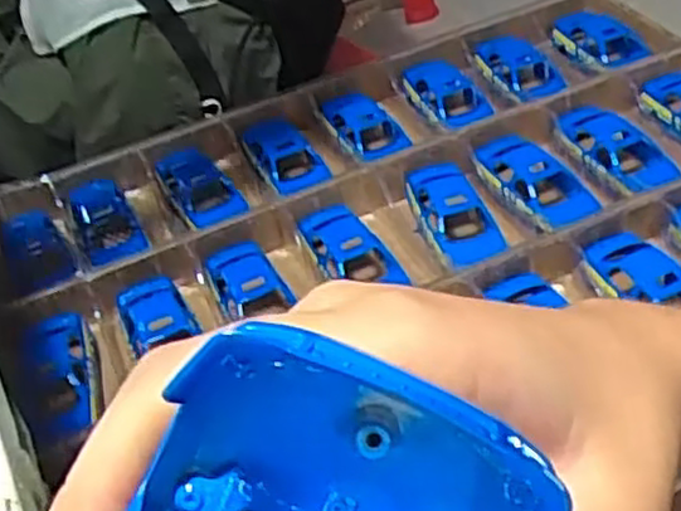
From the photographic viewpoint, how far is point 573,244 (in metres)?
0.62

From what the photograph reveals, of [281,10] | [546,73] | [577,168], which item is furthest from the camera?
[281,10]

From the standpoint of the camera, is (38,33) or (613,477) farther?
(38,33)

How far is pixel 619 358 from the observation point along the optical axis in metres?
0.17

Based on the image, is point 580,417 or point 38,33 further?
point 38,33

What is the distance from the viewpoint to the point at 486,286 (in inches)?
23.90

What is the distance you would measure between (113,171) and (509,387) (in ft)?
2.23

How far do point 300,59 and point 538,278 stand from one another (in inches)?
16.20

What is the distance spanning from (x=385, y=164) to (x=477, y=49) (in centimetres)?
20.5

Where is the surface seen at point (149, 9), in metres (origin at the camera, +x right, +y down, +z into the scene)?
(-0.177, -0.228, 0.817)

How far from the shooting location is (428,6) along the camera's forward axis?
194.6 cm

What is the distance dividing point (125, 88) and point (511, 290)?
44.0 centimetres

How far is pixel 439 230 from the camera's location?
0.70 meters

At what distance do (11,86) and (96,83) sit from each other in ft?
0.33

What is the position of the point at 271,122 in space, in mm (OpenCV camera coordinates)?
(-62, -119, 790)

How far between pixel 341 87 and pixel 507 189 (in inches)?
7.96

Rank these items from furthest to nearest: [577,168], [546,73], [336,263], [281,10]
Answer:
[281,10], [546,73], [577,168], [336,263]

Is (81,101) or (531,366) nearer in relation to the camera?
(531,366)

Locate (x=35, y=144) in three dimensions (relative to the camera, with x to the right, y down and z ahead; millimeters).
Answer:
(-307, -112, 893)

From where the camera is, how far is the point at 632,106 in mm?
773

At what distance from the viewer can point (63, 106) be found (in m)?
0.88

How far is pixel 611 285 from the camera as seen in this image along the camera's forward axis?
612 mm

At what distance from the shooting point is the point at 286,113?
2.596 ft
